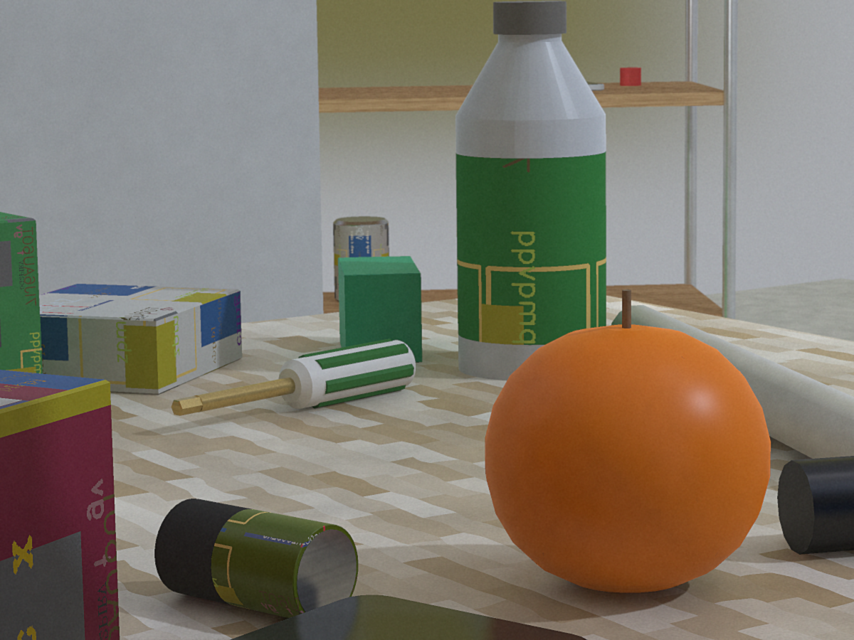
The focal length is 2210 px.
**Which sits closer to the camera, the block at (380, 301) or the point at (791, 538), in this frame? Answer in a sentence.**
Between the point at (791, 538) and the block at (380, 301), the nearer to the camera turns out to be the point at (791, 538).

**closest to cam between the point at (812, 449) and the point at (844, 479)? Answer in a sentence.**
Looking at the point at (812, 449) and the point at (844, 479), what sits nearer the lens is the point at (844, 479).

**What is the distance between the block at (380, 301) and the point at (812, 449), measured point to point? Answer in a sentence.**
Taking depth into account, the block at (380, 301) and the point at (812, 449) are 10.3 inches apart.

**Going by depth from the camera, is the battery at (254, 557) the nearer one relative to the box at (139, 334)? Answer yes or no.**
yes

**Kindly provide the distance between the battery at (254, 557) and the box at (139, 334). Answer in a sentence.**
In the real scene, the battery at (254, 557) and the box at (139, 334) are separated by 12.7 inches, point to point.

